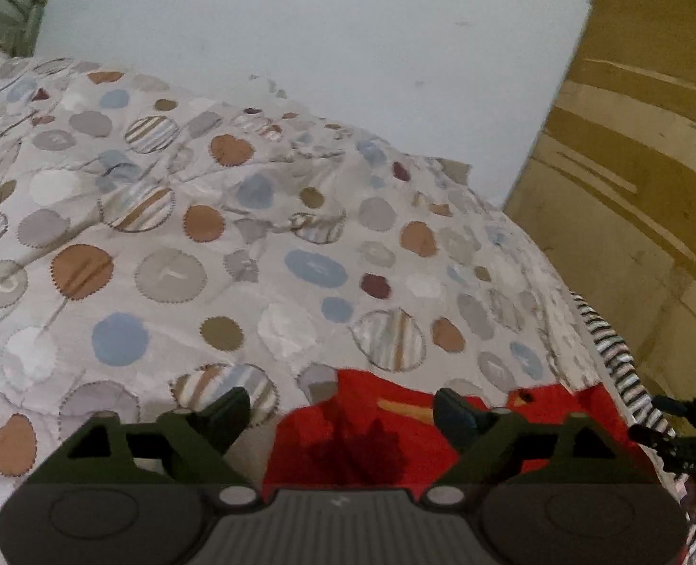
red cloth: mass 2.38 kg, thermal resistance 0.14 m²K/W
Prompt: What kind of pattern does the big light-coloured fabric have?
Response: It is covered in scattered round spots in brown, blue, grey and dark red, some of them striped.

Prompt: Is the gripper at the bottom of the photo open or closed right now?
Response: The gripper is open, with a gap between its two fingers.

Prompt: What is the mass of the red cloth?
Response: The red cloth has a mass of 2.38 kg.

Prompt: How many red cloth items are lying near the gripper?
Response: One

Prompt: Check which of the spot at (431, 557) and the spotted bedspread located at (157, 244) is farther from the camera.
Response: The spotted bedspread located at (157, 244)

